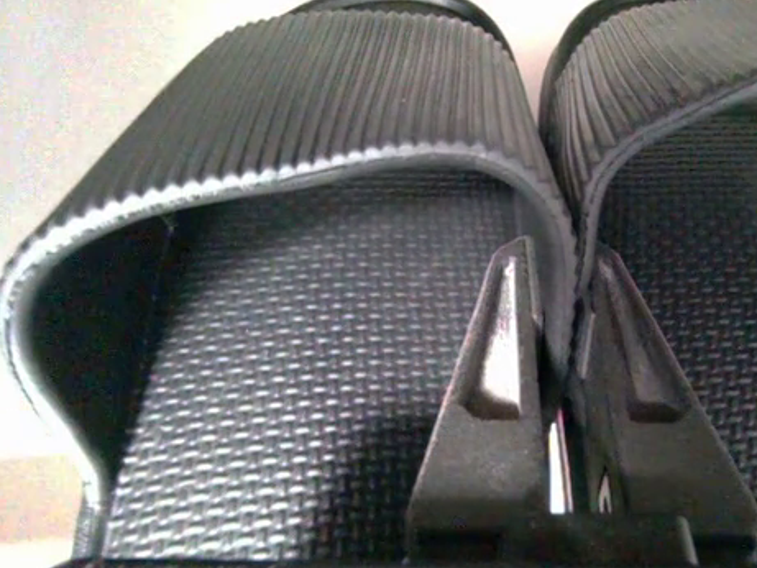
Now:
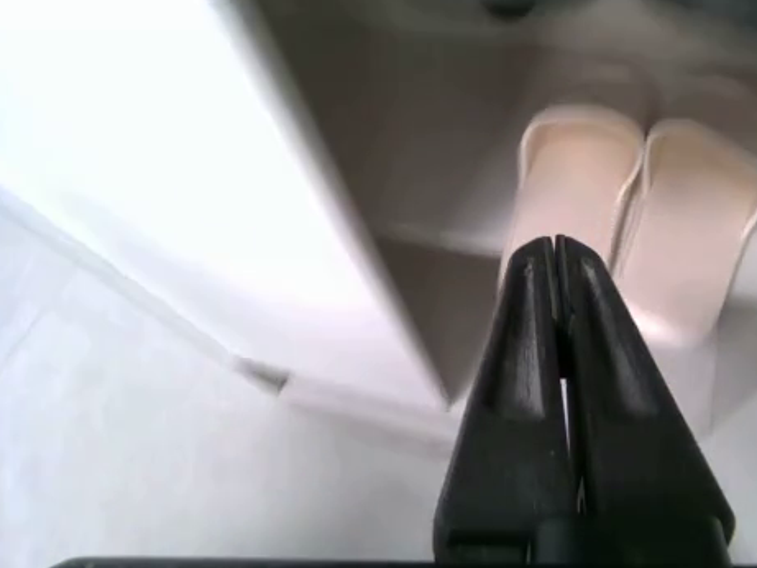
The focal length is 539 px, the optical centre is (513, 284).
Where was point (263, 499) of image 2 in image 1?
out of view
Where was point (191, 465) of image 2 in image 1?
out of view
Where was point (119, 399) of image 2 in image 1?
out of view
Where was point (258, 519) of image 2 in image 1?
out of view
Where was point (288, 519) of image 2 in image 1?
out of view
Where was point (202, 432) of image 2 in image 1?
out of view
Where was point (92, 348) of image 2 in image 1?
out of view
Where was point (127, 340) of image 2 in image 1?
out of view
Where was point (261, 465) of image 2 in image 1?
out of view
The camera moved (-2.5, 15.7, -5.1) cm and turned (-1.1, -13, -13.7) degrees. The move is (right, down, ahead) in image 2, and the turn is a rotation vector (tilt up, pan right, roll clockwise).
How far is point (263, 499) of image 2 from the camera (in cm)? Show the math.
In image 1: out of view, so can't triangulate
Depth by eye ≈ 73.5 cm
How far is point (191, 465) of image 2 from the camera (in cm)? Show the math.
In image 1: out of view, so can't triangulate
Depth by eye ≈ 76.7 cm
